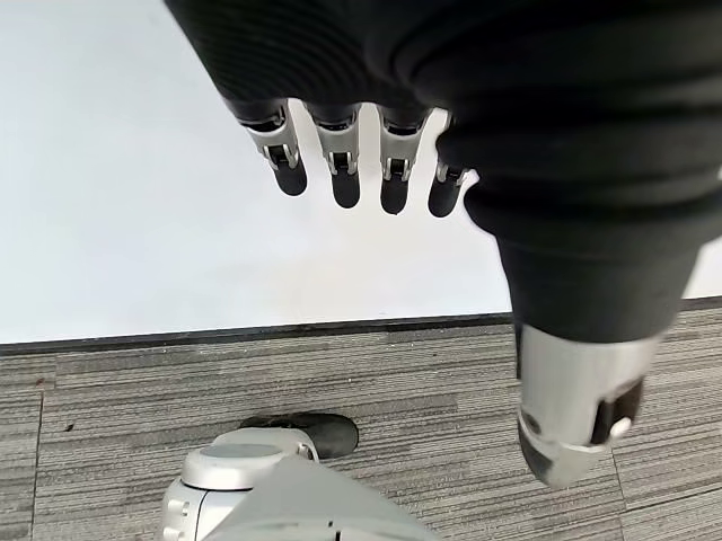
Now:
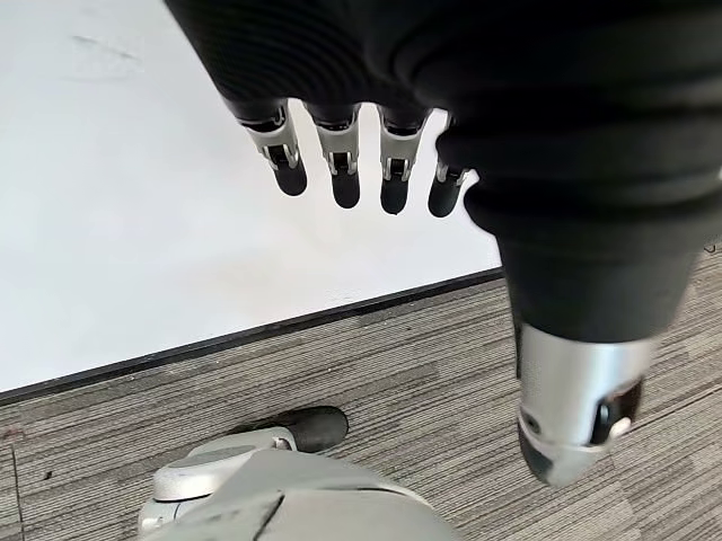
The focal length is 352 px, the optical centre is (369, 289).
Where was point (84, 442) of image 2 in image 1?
[108, 403]
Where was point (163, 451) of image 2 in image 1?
[179, 427]
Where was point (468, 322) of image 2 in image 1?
[496, 360]
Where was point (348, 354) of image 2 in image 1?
[370, 368]
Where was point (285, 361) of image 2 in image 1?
[309, 363]
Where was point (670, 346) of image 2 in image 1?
[704, 426]
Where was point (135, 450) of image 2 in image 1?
[154, 420]
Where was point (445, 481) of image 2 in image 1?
[445, 517]
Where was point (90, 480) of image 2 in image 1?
[107, 440]
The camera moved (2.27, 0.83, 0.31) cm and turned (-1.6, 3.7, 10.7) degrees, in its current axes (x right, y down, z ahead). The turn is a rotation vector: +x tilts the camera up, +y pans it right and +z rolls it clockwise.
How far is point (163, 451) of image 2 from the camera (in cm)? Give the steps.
Same point in image 1: (179, 427)
Lens distortion: small
With the camera's turn undone = (179, 427) rotated by (1.6, -3.7, -10.7) degrees = (180, 456)
Parallax in x = 180 - 163 = 17 px
Pixels from centre = 180 - 369 = -189 px
Depth = (focal length · move right - pixels from centre · move ahead) / parallax = (352 · 2.27 - (-189) · 0.31) / 17 = (799.04 - (-58.59)) / 17 = 857.63 / 17 = 50.4 cm
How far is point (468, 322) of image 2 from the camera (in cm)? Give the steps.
Same point in image 1: (496, 360)
Lens distortion: small
With the camera's turn undone = (496, 360) rotated by (1.6, -3.7, -10.7) degrees = (480, 326)
Parallax in x = 480 - 468 = 12 px
Pixels from centre = 480 - 369 = 111 px
Depth = (focal length · move right - pixels from centre · move ahead) / parallax = (352 · 2.27 - 111 · 0.31) / 12 = (799.04 - 34.41) / 12 = 764.63 / 12 = 63.7 cm
